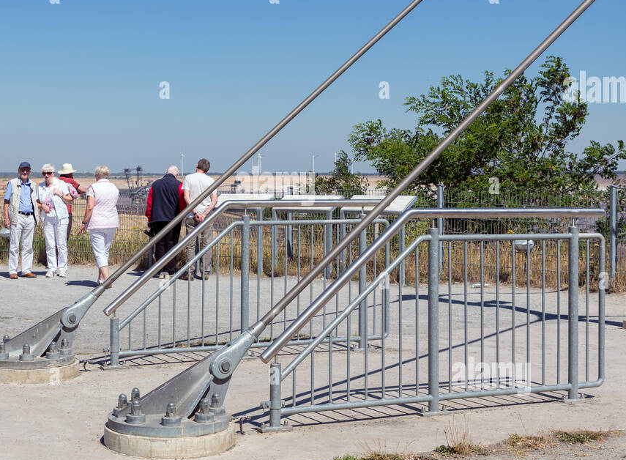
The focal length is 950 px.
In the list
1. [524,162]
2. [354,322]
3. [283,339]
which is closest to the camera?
[283,339]

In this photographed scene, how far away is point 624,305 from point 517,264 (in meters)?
3.06

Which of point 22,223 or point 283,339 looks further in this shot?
point 22,223

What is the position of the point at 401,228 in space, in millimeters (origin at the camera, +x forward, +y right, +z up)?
(7263, 670, 9)

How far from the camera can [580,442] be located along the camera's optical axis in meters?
5.87

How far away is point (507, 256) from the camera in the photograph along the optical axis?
56.0ft

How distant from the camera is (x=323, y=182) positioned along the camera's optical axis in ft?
78.1

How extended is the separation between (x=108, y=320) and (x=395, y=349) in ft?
12.3

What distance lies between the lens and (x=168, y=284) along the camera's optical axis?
8259mm

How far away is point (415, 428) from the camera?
246 inches

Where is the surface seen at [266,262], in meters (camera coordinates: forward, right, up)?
(17.41, -0.86, -0.59)

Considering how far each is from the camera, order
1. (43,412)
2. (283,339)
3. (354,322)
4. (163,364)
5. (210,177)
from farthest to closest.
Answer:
1. (210,177)
2. (354,322)
3. (163,364)
4. (43,412)
5. (283,339)

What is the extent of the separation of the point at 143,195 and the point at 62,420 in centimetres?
2259

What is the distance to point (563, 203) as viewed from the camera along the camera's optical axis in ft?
53.8

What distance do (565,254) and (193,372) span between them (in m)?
7.43

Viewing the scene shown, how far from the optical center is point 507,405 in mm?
6949

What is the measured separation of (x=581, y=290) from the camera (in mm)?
15331

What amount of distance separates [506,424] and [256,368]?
2.73 meters

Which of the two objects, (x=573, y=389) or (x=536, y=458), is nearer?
(x=536, y=458)

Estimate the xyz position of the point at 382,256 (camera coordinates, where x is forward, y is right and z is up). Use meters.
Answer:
(14.53, 1.05, -0.40)

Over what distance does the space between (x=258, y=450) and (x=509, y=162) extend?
15036 millimetres

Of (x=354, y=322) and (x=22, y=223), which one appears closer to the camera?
(x=354, y=322)

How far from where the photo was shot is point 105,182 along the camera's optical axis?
47.6 feet
